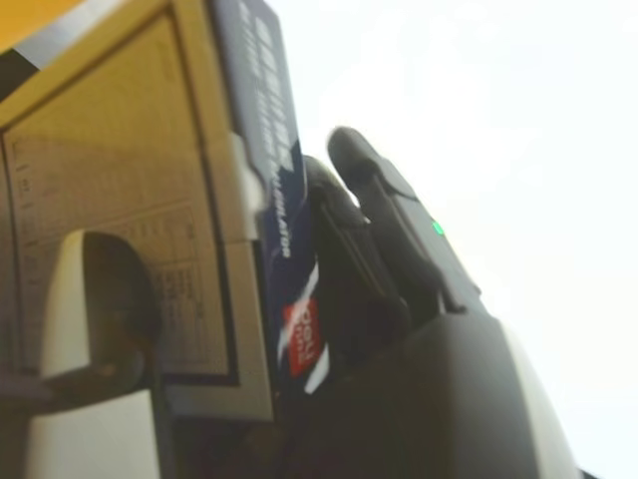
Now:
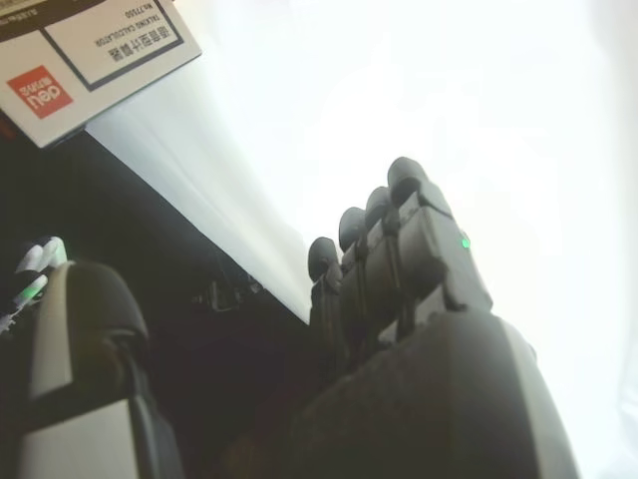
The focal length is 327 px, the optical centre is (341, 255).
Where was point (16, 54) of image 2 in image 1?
out of view
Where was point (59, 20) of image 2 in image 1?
out of view
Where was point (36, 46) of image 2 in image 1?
out of view
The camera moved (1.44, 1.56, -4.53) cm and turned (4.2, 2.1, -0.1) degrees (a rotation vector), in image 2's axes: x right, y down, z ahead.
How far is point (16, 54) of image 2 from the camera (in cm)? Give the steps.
Same point in image 1: out of view, so can't triangulate
Depth by eye: about 13.8 cm
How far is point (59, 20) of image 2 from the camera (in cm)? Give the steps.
Same point in image 1: out of view, so can't triangulate
Depth by eye: about 14.8 cm
